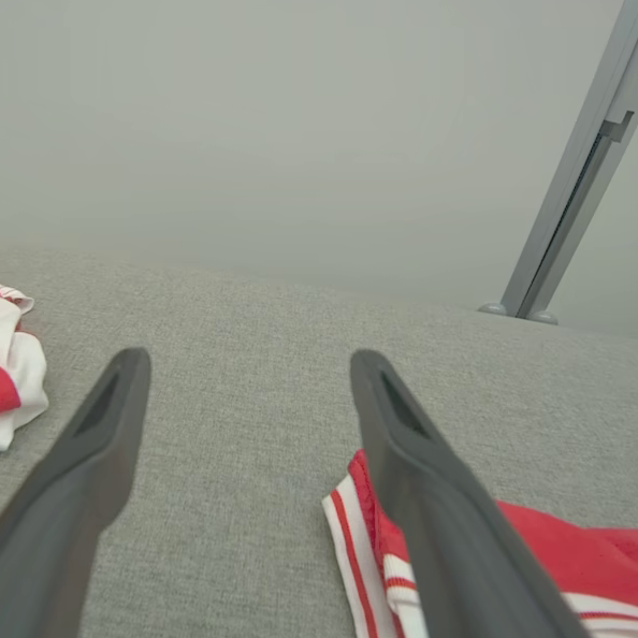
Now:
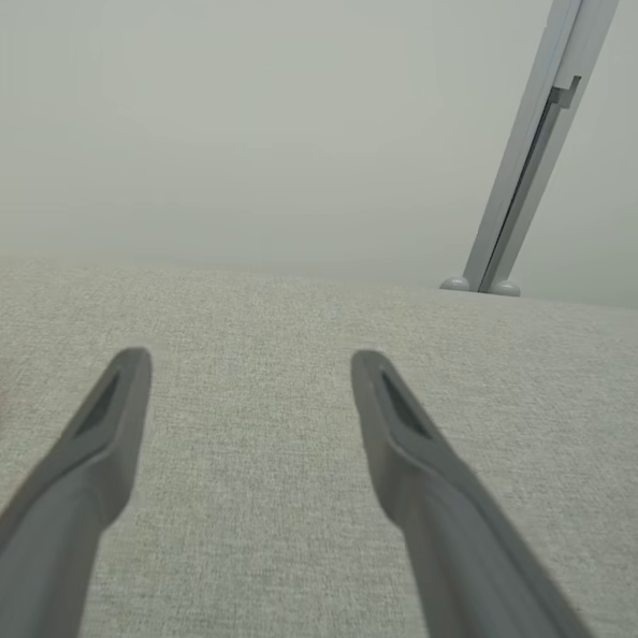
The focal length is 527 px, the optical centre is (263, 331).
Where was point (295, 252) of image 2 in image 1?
[334, 267]
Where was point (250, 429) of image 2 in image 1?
[294, 429]
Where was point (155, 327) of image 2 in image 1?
[202, 325]
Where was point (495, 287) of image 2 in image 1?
[533, 315]
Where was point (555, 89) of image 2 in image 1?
[607, 123]
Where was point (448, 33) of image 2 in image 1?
[502, 61]
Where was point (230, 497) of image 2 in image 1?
[273, 492]
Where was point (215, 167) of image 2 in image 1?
[262, 178]
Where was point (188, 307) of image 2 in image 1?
[234, 309]
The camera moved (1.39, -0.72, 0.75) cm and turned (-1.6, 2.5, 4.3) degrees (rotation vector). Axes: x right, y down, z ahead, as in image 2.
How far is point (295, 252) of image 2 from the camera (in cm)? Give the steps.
In image 1: (334, 267)
Lens distortion: small
With the camera's turn undone = (334, 267) rotated by (1.6, -2.5, -4.3) degrees = (305, 248)
Shift in x = 305 - 295 = 10 px
Pixels from centre = 305 - 263 = 42 px
Depth = (focal length · move right - pixels from centre · move ahead) / shift = (527 · 1.39 - 42 · 0.75) / 10 = (732.53 - 31.5) / 10 = 701.03 / 10 = 70.1 cm
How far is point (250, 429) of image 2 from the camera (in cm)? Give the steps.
In image 1: (294, 429)
Lens distortion: small
With the camera's turn undone = (294, 429) rotated by (1.6, -2.5, -4.3) degrees = (278, 412)
Shift in x = 278 - 250 = 28 px
Pixels from centre = 278 - 263 = 15 px
Depth = (focal length · move right - pixels from centre · move ahead) / shift = (527 · 1.39 - 15 · 0.75) / 28 = (732.53 - 11.25) / 28 = 721.28 / 28 = 25.8 cm
